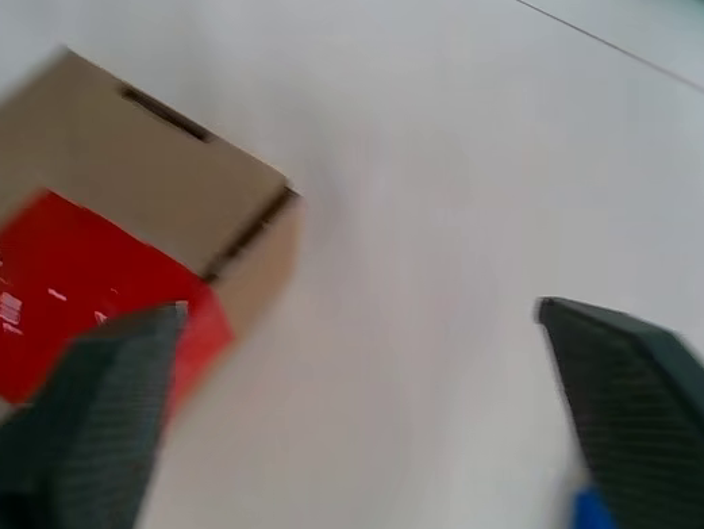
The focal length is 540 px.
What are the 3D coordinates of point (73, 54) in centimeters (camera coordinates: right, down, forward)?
(-8.9, -6.7, 16.7)

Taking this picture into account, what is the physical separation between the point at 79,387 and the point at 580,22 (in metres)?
0.286

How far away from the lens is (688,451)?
0.062 meters

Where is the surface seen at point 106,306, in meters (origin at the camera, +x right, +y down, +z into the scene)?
(-0.062, 0.011, 0.131)

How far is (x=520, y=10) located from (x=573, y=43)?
0.032m

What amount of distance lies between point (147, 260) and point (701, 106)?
0.823 ft

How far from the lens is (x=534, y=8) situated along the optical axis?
10.71 inches

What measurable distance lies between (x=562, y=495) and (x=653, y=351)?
0.402 ft

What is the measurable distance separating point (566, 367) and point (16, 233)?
13.9cm

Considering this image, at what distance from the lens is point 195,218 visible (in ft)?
0.479

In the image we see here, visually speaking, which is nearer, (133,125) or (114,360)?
(114,360)

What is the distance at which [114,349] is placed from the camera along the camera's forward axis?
70mm

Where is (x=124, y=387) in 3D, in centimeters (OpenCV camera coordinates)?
(-3.1, 1.7, 7.0)

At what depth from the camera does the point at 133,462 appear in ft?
0.237

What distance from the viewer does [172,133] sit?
0.159 m

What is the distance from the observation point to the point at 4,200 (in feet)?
0.479

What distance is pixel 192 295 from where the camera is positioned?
0.134 m

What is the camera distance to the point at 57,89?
6.44 inches
